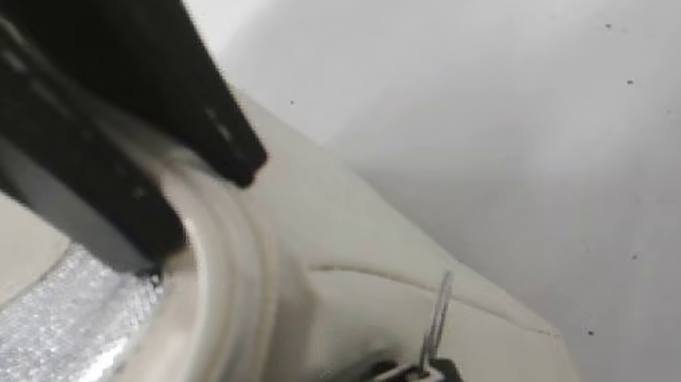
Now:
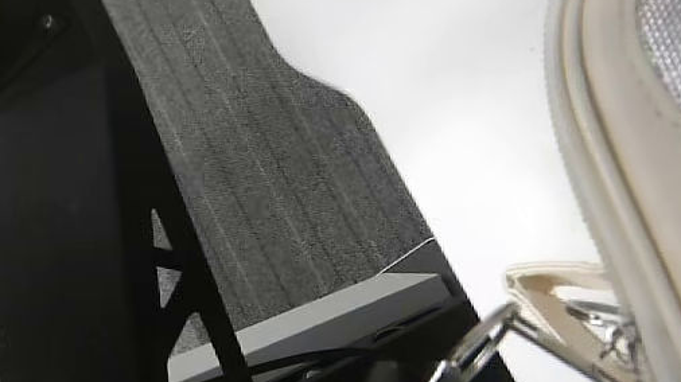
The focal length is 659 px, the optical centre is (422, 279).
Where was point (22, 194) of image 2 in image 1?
out of view
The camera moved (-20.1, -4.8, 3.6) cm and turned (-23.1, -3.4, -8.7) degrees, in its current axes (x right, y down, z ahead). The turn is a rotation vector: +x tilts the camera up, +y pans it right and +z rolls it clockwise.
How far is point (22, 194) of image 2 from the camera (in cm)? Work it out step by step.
Match in image 1: out of view, so can't triangulate
Estimated depth: about 38.9 cm
